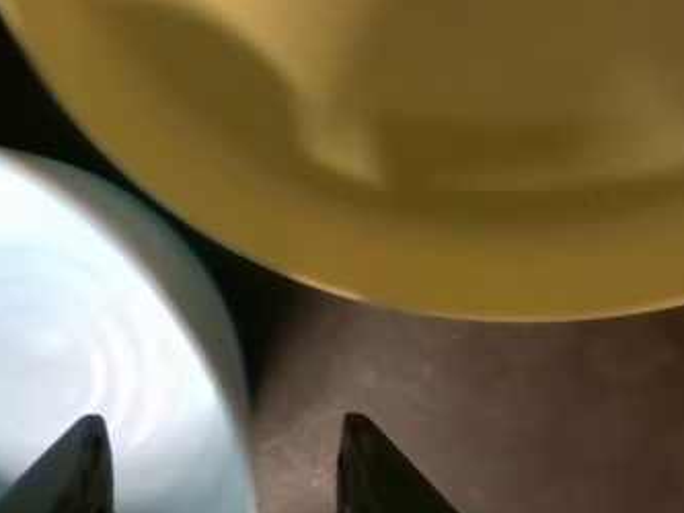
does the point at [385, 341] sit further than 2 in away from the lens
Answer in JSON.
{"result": true}
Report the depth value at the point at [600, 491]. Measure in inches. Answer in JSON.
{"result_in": 5.8}
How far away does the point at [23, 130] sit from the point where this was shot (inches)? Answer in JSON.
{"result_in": 5.2}
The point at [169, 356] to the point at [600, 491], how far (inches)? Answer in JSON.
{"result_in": 3.6}
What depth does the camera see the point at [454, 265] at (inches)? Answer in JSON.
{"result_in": 4.9}
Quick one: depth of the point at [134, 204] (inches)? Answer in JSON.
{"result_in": 5.1}
